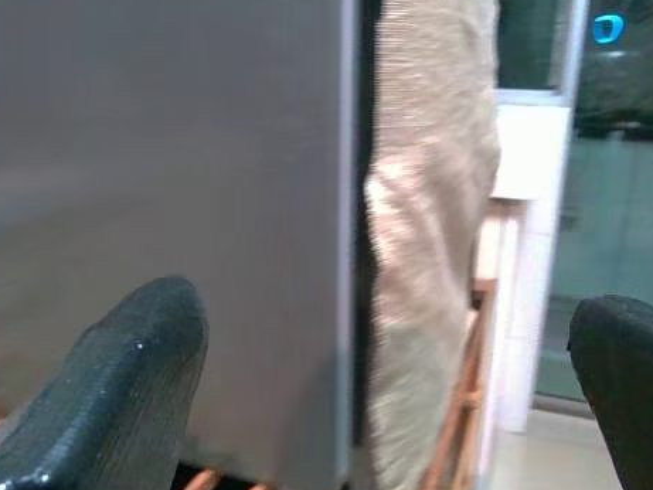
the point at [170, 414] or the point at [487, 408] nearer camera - the point at [170, 414]
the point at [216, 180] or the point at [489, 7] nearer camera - the point at [216, 180]
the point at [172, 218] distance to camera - 37.4 cm
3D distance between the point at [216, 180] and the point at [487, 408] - 71.5 cm
